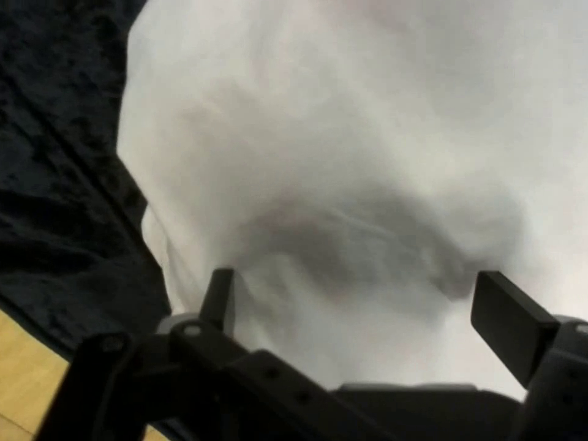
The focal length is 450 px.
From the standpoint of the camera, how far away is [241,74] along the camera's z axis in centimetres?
14.9

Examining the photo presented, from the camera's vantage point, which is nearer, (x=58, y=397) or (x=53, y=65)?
(x=58, y=397)

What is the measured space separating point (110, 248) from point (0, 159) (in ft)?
0.20

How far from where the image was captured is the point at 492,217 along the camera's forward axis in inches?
6.48

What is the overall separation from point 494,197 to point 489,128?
0.02 m

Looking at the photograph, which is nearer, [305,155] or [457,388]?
[457,388]

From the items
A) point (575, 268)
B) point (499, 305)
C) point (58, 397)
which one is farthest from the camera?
point (575, 268)

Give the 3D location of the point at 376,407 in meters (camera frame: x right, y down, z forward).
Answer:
(0.017, 0.037, 0.091)

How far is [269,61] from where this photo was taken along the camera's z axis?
14.8 cm

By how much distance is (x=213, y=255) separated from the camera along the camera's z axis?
0.549 ft

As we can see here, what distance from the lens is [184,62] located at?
152mm

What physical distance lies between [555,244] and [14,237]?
23.3cm

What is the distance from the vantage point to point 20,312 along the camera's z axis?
222mm

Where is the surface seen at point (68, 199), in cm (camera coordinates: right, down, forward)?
(-10.4, -1.0, 20.2)

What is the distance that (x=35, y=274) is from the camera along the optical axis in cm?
21.4

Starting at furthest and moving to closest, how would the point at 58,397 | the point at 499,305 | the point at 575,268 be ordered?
the point at 575,268 > the point at 499,305 > the point at 58,397

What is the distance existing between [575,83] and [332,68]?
88 mm

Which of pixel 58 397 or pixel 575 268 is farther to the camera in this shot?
pixel 575 268

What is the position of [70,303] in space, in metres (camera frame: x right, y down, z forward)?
(-0.114, 0.042, 0.223)

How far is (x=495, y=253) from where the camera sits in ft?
0.55

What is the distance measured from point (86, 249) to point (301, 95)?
13.2 cm

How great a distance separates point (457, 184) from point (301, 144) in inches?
2.23

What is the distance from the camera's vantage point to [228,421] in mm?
95
